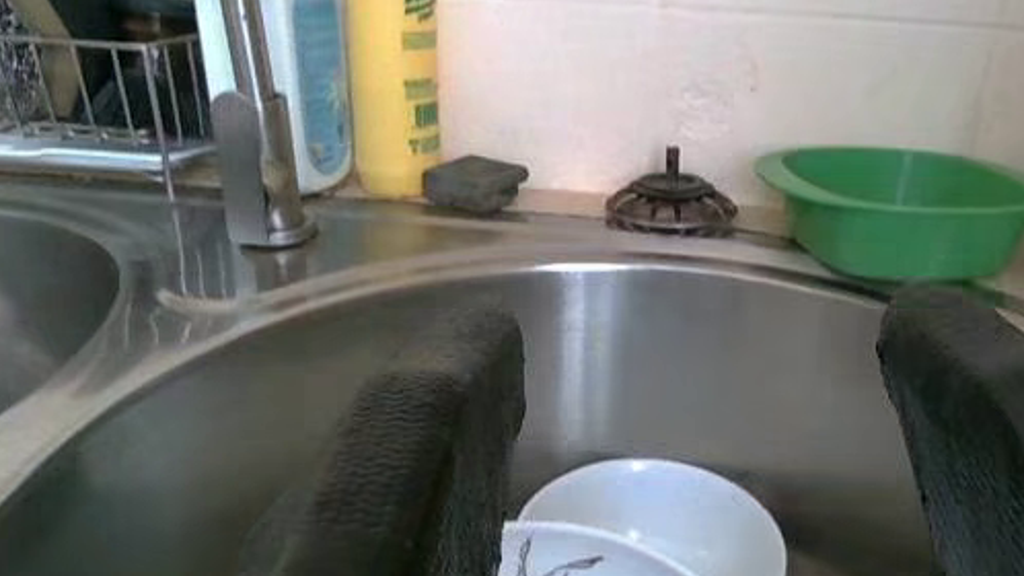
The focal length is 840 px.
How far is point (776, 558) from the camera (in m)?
0.38
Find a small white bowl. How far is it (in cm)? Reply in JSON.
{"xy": [667, 507], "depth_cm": 42.5}
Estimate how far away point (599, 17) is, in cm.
50.3
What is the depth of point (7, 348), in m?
0.45
